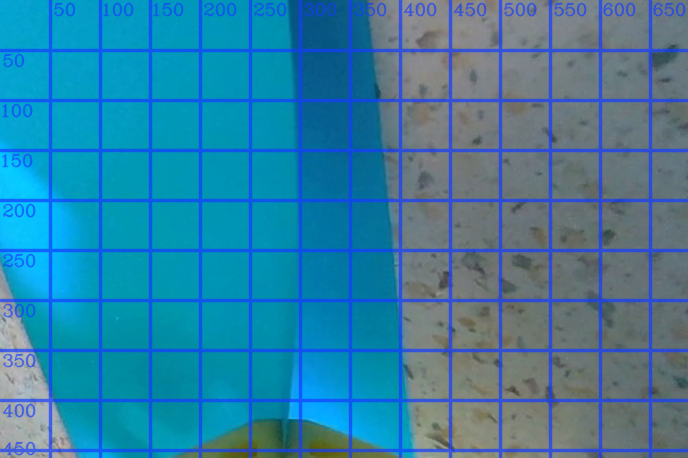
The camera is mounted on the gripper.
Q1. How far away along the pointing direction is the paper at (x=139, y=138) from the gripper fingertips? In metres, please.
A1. About 0.027 meters, forward only.

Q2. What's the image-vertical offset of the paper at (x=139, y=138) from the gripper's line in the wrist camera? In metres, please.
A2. Jog 0.043 meters up.

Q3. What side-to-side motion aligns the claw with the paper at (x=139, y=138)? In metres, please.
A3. From here, 0.025 meters to the left.

